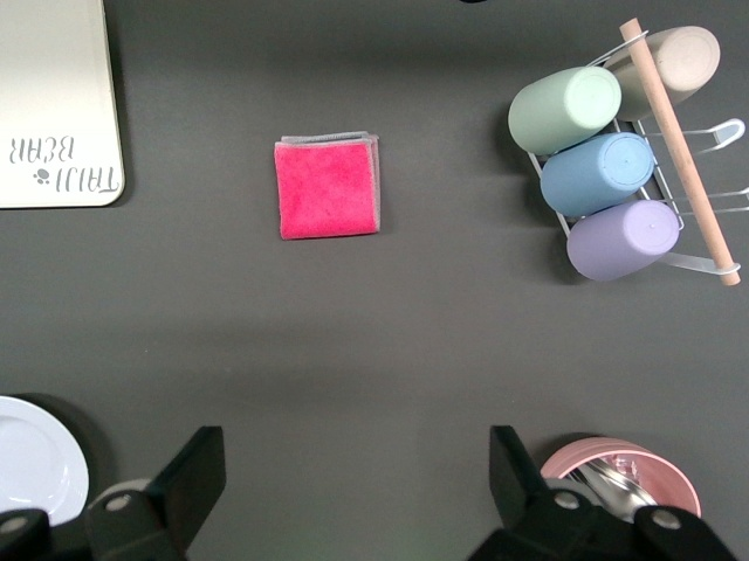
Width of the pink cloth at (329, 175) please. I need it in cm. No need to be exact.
around 12 centimetres
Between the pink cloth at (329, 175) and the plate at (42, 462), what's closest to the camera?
the pink cloth
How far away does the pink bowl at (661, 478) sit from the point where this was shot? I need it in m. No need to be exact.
around 0.56 metres
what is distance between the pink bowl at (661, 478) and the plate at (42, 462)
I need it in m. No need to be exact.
around 0.82 metres
